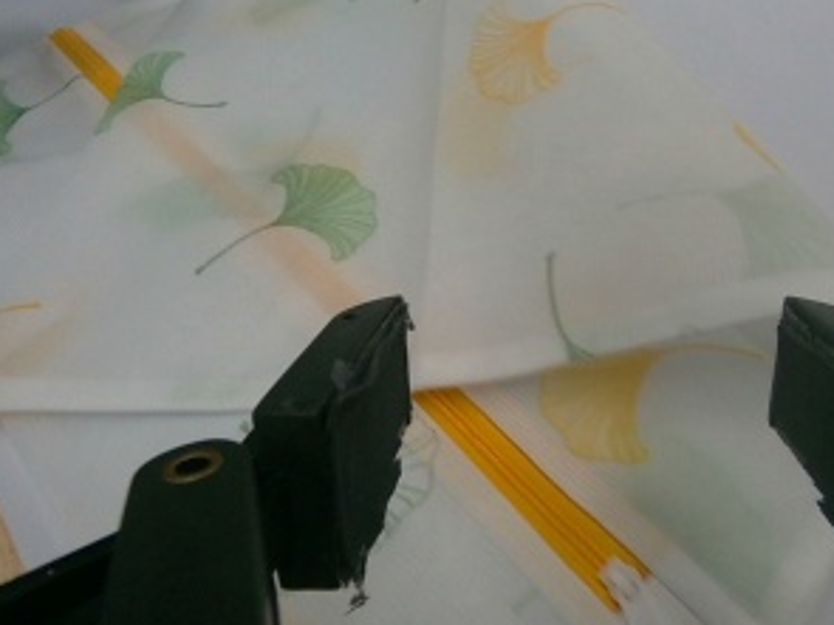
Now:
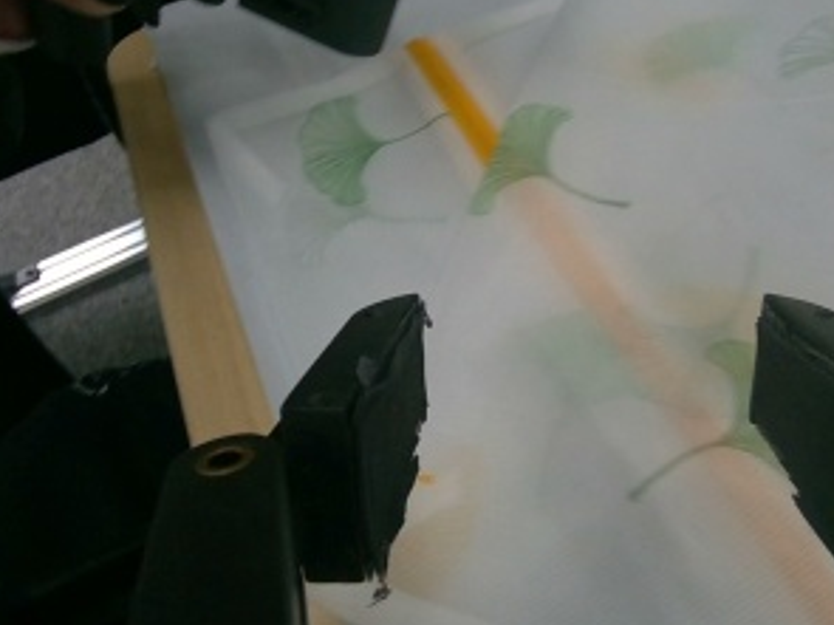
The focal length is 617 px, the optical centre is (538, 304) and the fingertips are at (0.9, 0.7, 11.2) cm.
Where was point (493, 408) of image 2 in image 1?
[100, 250]
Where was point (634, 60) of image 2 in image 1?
[242, 13]
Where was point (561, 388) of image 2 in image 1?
[159, 224]
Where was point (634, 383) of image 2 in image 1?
[217, 208]
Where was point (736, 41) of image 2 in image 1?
out of view
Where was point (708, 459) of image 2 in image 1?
[262, 237]
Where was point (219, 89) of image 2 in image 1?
out of view
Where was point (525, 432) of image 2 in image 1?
[124, 257]
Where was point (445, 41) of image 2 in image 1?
[88, 28]
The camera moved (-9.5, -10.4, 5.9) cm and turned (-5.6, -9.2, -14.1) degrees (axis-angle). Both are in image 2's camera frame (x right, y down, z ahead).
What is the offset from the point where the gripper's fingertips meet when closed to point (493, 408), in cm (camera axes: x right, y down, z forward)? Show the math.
In image 1: (100, 250)
Lens distortion: small
Corrected for the turn = (100, 250) rotated by (5.6, 9.2, 14.1) degrees = (258, 110)
Parallax in y = 110 - 408 = -298 px
Pixels from centre = 110 - 304 = -194 px
Depth = (focal length × move down - pixels from centre × move ahead) / parallax = (617 × (-10.4) - (-194) × 5.9) / (-298) = (-6416.8 - (-1144.6)) / (-298) = -5272.2 / (-298) = 17.7 cm
Right of the camera = (x - centre x) × depth / focal length = (493 - 538) × 17.7 / 617 = -1.3 cm
Down from the camera = (y - centre y) × depth / focal length = (408 - 304) × 17.7 / 617 = 3.0 cm
Offset = (right, down, depth) - fingertips = (-1.3, 3.0, 17.7) - (0.9, 0.7, 11.2) = (-2.2, 2.3, 6.5) cm
Between the fingers? no
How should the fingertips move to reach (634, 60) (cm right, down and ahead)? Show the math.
In image 1: (242, 13)
Lens distortion: small
Corrected for the turn = (242, 13) rotated by (5.6, 9.2, 14.1) degrees = (428, -99)
Parallax in x = 428 - 634 = -206 px
Pixels from centre = 428 - 538 = -110 px
Depth = (focal length × move right - pixels from centre × move ahead) / parallax = (617 × (-9.5) - (-110) × 5.9) / (-206) = (-5861.5 - (-649)) / (-206) = -5212.5 / (-206) = 25.3 cm
Right of the camera = (x - centre x) × depth / focal length = (634 - 538) × 25.3 / 617 = 3.9 cm
Down from the camera = (y - centre y) × depth / focal length = (60 - 304) × 25.3 / 617 = -10.0 cm
Offset = (right, down, depth) - fingertips = (3.9, -10.0, 25.3) - (0.9, 0.7, 11.2) = (3.0, -10.7, 14.1) cm
Between the fingers? no
